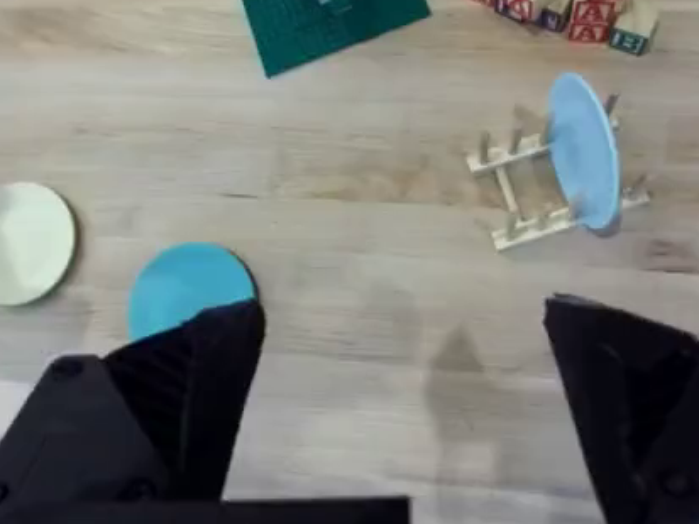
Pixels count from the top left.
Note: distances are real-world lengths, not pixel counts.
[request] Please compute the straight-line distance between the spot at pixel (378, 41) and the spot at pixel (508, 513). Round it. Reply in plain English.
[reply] Looks like 42 centimeters.
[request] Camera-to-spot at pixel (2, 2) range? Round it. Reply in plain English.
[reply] About 66 centimeters.
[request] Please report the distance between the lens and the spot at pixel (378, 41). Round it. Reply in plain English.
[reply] I'd say 56 centimeters.
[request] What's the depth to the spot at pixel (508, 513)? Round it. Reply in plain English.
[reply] About 47 centimeters from the camera.
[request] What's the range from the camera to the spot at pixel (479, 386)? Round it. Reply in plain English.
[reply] I'd say 49 centimeters.
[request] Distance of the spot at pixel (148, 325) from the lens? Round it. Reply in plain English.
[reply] The depth is 56 centimeters.
